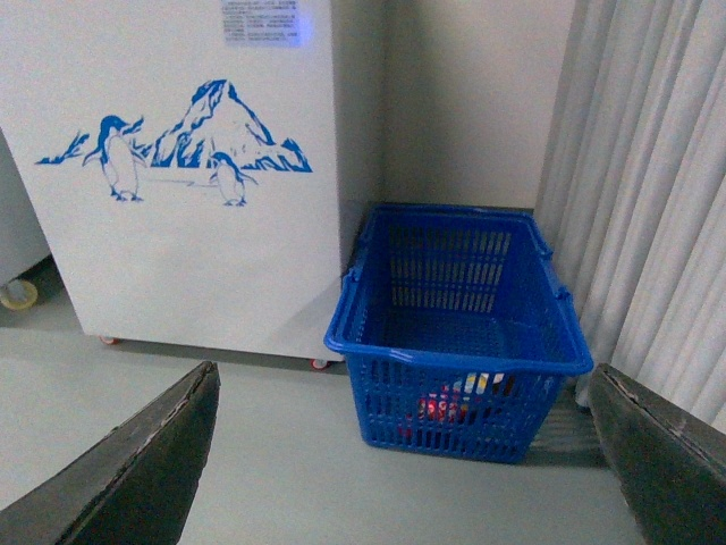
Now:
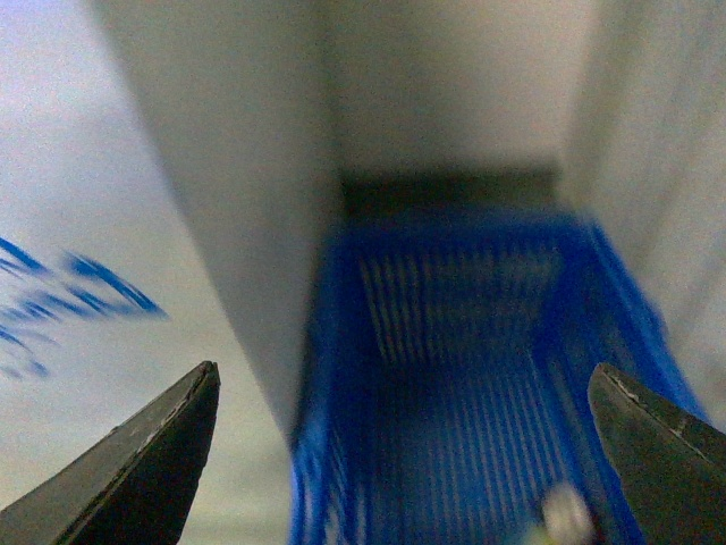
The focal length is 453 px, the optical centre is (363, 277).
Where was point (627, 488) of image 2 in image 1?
on the gripper
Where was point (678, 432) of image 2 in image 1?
on the gripper
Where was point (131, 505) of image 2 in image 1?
on the gripper
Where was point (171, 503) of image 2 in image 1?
on the gripper
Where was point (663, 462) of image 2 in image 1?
on the gripper
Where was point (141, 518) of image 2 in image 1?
on the gripper
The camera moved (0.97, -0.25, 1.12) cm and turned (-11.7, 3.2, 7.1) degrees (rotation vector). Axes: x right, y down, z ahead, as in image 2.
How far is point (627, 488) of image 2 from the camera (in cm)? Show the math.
Same point in image 1: it moves with the camera, so can't triangulate
Depth by eye ≈ 9.0 cm
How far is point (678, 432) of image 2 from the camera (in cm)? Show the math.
Same point in image 1: it moves with the camera, so can't triangulate
Depth by eye ≈ 7.7 cm
